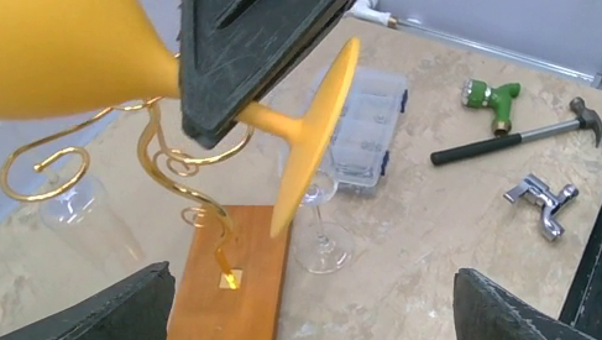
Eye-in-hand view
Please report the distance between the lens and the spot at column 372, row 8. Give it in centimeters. Roughly 98 cm from the viewpoint.
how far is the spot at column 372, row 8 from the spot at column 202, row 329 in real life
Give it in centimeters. Around 66 cm.
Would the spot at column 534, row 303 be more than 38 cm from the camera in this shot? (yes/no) yes
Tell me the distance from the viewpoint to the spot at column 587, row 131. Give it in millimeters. Around 718 mm.
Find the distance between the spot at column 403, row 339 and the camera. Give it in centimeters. That's 57 cm.
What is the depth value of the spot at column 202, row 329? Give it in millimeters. 594 mm.
